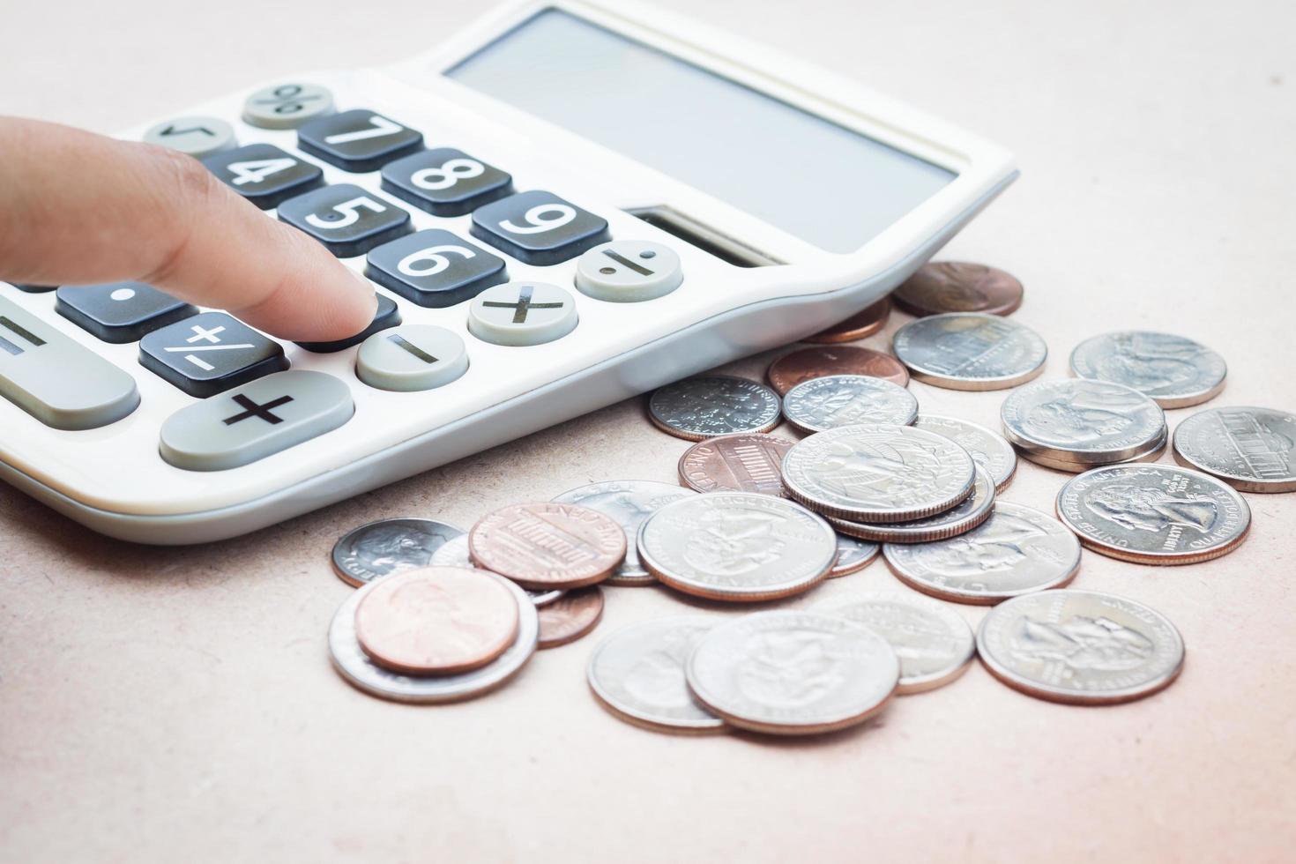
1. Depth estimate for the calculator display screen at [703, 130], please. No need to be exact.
Maybe 34 cm.
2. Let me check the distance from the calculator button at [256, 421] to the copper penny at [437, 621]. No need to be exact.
~4 cm
